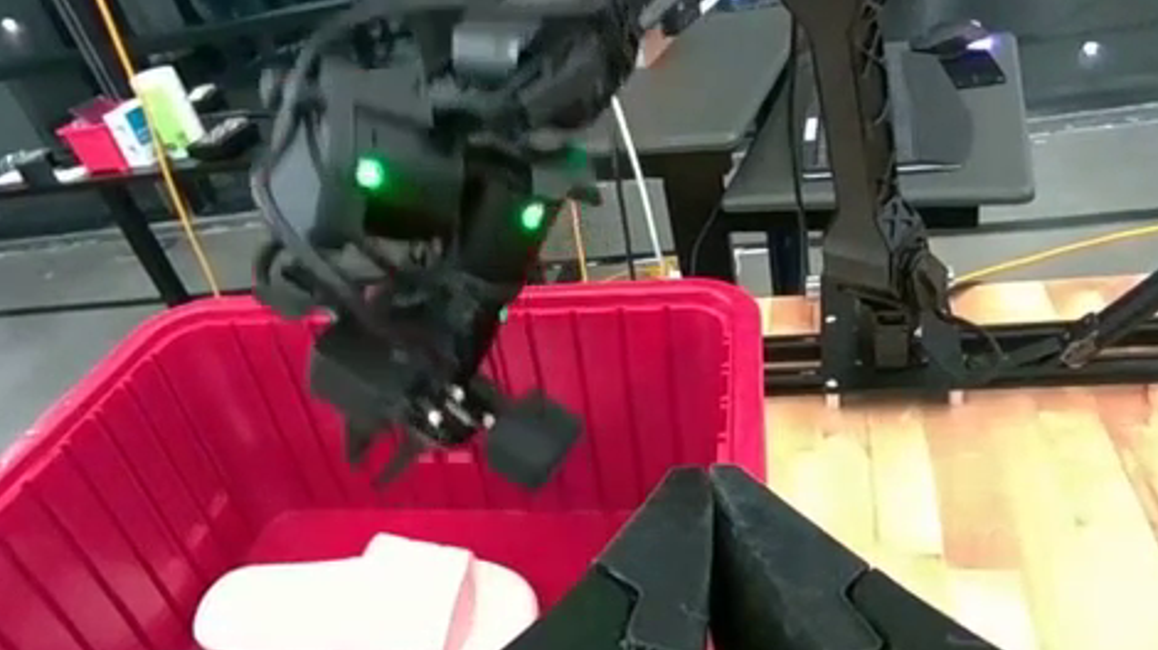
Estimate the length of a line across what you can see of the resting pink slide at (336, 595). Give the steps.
True span ≈ 24.2 cm
Endpoints: (208, 593), (536, 600)
Span in the image = √((536 - 208)² + (600 - 593)²) = 328 px
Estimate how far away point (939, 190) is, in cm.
91.9
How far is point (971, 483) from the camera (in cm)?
63.3
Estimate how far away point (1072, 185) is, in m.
3.04
